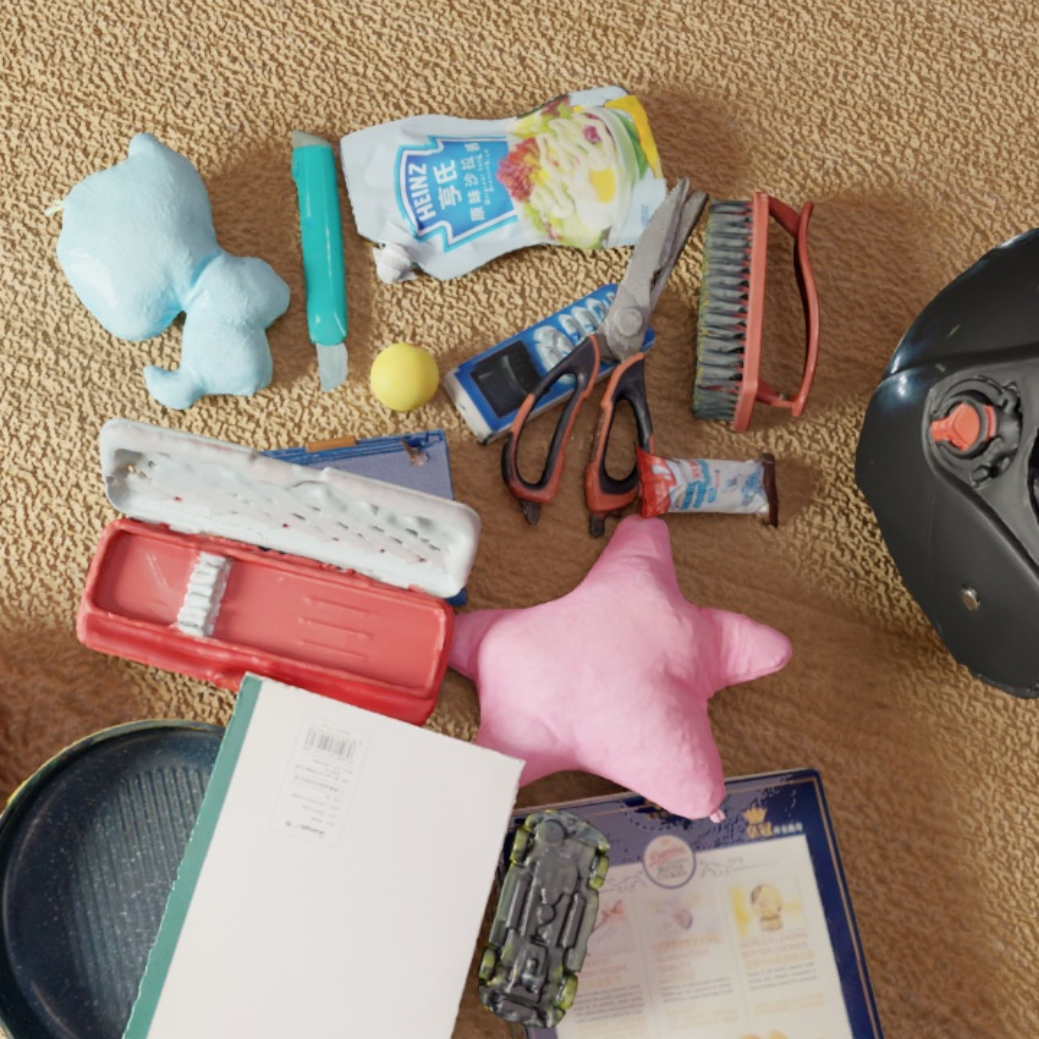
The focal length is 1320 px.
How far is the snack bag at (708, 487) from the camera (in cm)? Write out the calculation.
Edge pixels: (641, 484), (776, 490)
Real size ≈ 7.8 cm
Apparent size = √((776 - 641)² + (490 - 484)²) = 135 px
Distance from the camera = focal length × real size / apparent size = 1320 × 7.8 / 135 = 76.3 cm
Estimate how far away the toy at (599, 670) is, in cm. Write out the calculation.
Edge pixels: (449, 659), (790, 659)
Real size ≈ 18.1 cm
Apparent size = 790 - 449 = 341 px
Distance from the camera = focal length × real size / apparent size = 1320 × 18.1 / 341 = 70.1 cm
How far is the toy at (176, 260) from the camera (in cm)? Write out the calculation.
Edge pixels: (89, 174), (258, 390)
Real size ≈ 16.4 cm
Apparent size = √((258 - 89)² + (390 - 174)²) = 274 px
Distance from the camera = focal length × real size / apparent size = 1320 × 16.4 / 274 = 79.0 cm
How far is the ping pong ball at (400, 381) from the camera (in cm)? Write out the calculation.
Edge pixels: (369, 377), (439, 377)
Real size ≈ 4.2 cm
Apparent size = 439 - 369 = 70 px
Distance from the camera = focal length × real size / apparent size = 1320 × 4.2 / 70 = 79.2 cm
